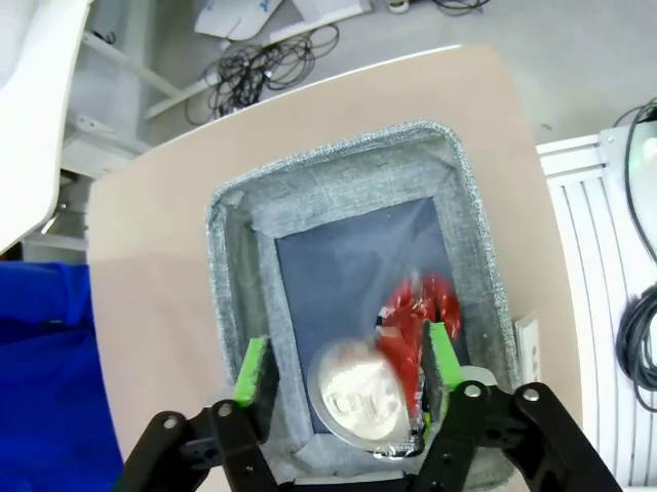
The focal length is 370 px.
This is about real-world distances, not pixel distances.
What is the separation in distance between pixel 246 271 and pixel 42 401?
366 millimetres

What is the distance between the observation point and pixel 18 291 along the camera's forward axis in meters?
0.39

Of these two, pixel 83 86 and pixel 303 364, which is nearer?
pixel 303 364

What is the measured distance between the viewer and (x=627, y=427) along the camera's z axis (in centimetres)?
34.5

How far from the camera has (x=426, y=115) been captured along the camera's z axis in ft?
1.12

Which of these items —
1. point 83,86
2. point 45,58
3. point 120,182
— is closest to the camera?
point 120,182

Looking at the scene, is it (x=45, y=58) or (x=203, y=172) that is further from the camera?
(x=45, y=58)

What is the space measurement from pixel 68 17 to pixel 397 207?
1.07 metres

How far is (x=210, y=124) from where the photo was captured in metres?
0.42

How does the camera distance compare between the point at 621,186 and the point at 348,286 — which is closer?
the point at 348,286

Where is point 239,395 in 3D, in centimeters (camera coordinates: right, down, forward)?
(-2.9, 4.5, 10.9)

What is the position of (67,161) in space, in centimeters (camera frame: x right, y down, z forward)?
(-125.7, -43.1, 142.9)

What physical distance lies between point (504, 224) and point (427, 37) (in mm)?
1211

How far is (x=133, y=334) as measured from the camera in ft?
1.42

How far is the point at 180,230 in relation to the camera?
420 mm

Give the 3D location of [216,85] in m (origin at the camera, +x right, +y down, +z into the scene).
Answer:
(-0.525, -0.762, 1.537)

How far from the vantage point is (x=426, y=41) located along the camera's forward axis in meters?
1.21

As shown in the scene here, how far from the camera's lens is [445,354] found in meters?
0.12

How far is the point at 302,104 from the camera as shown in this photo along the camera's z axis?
0.39 metres

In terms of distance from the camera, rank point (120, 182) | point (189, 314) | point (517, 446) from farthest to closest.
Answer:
point (120, 182), point (189, 314), point (517, 446)

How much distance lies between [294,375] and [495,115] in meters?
0.32

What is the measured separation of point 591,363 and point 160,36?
2.31 metres

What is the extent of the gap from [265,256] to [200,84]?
152.7 centimetres
